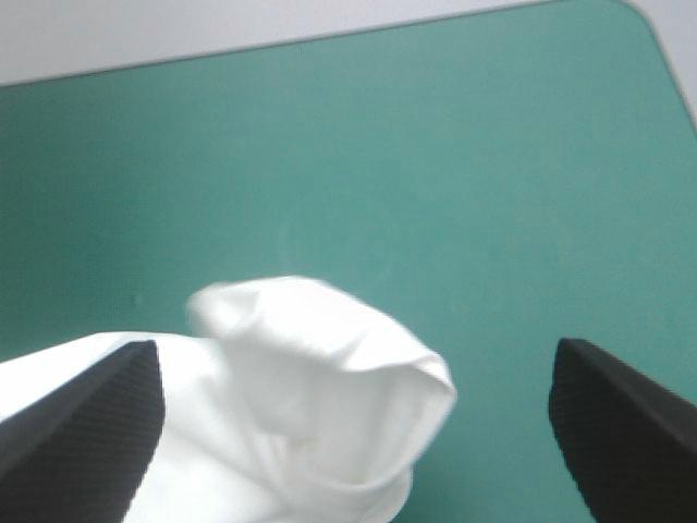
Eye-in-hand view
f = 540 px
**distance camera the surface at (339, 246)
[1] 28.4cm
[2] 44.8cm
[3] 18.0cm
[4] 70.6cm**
1

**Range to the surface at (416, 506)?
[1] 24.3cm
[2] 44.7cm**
1

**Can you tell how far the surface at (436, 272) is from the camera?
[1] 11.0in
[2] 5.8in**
1

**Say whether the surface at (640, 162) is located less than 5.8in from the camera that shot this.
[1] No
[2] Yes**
1

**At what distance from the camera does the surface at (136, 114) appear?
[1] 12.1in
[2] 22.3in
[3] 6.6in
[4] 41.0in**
1

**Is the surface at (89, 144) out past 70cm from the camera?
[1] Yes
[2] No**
2

